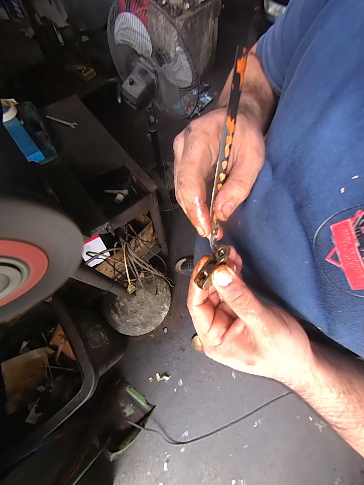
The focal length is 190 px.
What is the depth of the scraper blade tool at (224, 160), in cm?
15.6
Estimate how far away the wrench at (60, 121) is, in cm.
76.4
